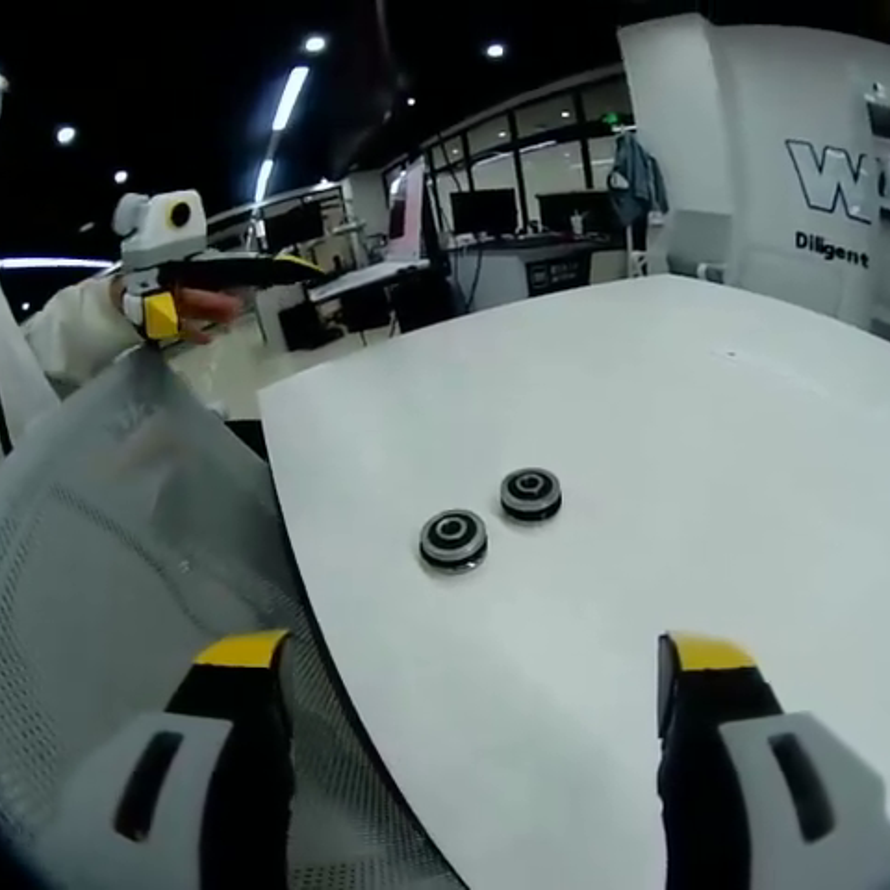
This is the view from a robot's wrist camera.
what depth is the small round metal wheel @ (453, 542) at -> ~0.235 m.
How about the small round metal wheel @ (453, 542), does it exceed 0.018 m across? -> Yes.
